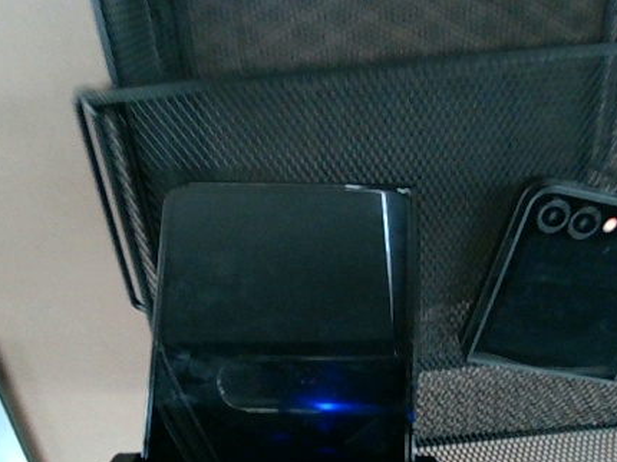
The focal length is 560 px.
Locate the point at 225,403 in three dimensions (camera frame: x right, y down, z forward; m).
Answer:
(-0.023, 0.047, 0.149)

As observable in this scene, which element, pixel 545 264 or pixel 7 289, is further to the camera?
pixel 7 289

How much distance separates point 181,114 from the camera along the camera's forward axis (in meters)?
0.202

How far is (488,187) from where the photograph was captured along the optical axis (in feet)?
0.753

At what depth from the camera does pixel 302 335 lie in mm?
152

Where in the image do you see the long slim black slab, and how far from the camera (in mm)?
(277, 403), 148 mm

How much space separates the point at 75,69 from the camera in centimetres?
31.8

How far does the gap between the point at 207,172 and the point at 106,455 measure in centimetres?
31.9

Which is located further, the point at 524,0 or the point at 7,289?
the point at 7,289

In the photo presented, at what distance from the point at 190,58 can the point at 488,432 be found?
0.851 feet

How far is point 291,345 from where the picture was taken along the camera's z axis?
0.498 feet

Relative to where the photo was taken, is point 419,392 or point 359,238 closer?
point 359,238

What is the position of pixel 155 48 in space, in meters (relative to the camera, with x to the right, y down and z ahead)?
(-0.067, -0.080, 0.251)

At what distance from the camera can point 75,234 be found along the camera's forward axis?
35.7 centimetres

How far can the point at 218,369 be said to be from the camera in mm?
152

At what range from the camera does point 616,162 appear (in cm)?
30.0

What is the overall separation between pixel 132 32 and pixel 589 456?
28.4 centimetres

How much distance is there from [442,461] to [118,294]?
235 millimetres
